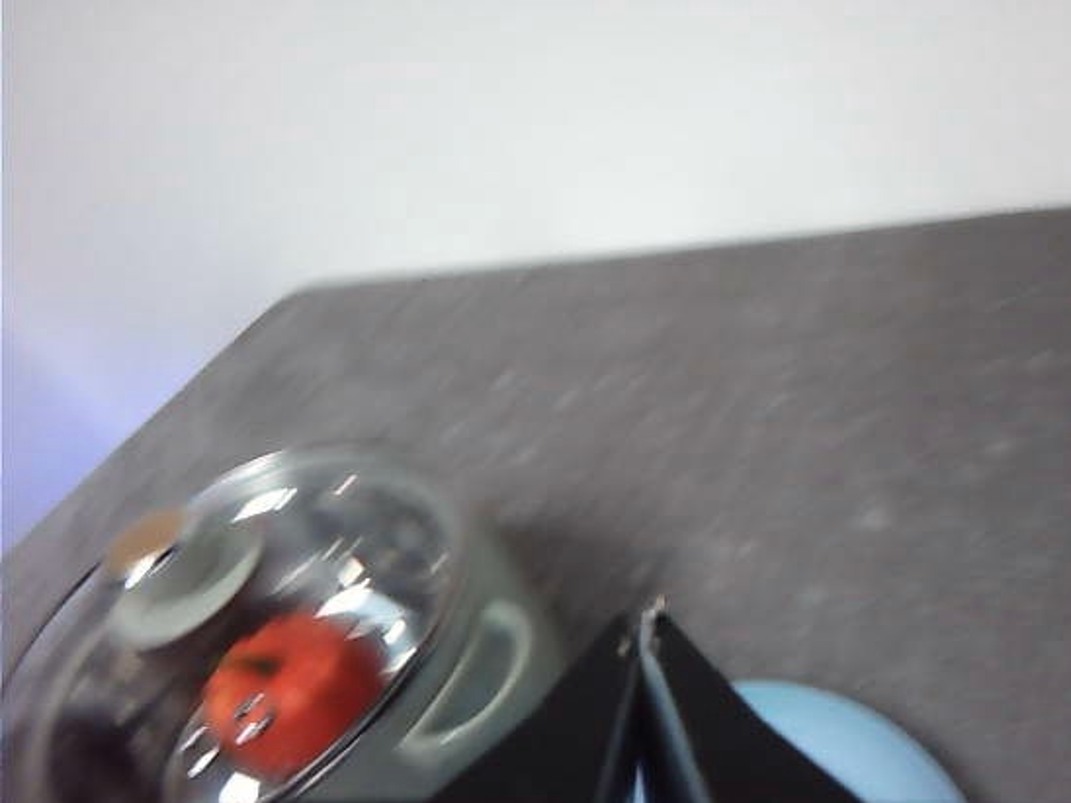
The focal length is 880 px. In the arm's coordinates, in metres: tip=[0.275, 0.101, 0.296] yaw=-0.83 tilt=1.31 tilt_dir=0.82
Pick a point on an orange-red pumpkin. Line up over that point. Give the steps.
Orange-red pumpkin: at (296, 692)
Spot straight below the gripper: below the image
Error right in the image: about -0.211 m
Error up in the image: about 0.170 m
Image right, in the arm's axes = (cos(yaw), sin(yaw)) = (cos(-0.83), sin(-0.83)) = (0.675, -0.738)
Image up, in the arm's axes = (-sin(yaw), cos(yaw)) = (0.738, 0.675)
Move = error right * image right + error up * image up = -0.211 * (0.675, -0.738) + 0.170 * (0.738, 0.675) = (-0.017, 0.270) m
Target = tip + move = (0.275, 0.101) + (-0.017, 0.270) = (0.258, 0.371) m
Distance to move = sqrt((-0.017)^2 + 0.270^2) = 0.271 m
Lined up before the move (within 0.02 m)? 0.271 >= 0.02, so no
